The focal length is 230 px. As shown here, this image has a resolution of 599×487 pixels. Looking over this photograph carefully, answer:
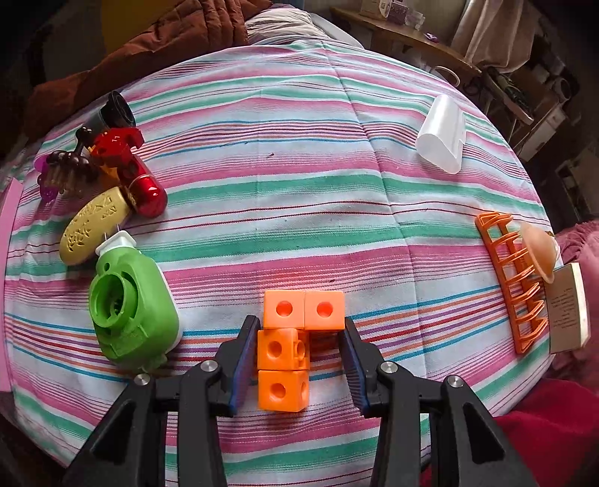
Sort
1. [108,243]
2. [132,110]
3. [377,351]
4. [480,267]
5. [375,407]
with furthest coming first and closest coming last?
[132,110]
[480,267]
[108,243]
[377,351]
[375,407]

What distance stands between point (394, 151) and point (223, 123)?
0.160 metres

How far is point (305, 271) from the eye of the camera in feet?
0.444

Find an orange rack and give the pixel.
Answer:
(513, 285)

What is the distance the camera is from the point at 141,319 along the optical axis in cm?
8.4

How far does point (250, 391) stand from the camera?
10.7cm

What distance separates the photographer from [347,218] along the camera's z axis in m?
0.151

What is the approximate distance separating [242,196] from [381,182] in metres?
0.107

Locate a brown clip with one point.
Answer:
(69, 169)

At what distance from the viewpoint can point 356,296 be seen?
0.431 feet

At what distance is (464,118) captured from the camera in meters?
0.206

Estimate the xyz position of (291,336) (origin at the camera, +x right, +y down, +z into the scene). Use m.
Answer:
(-0.003, 0.033, 0.098)

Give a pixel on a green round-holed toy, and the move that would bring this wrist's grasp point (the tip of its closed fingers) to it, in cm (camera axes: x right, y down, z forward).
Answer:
(131, 311), offset (-7.8, -1.4, -4.5)

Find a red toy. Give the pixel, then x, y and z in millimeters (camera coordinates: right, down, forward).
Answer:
[127, 165], at (-133, -76, 132)

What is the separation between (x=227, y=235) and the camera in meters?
0.141

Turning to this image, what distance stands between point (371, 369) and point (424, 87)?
416mm

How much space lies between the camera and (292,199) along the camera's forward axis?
154 mm

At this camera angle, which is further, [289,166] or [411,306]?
[289,166]

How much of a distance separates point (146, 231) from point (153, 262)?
4.5 centimetres

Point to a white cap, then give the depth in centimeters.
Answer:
(442,139), 16.4 centimeters

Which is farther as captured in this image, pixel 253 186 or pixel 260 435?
pixel 253 186

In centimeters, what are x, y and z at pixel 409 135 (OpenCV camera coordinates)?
(11.6, -13.2, 19.3)

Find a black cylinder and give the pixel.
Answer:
[118, 109]
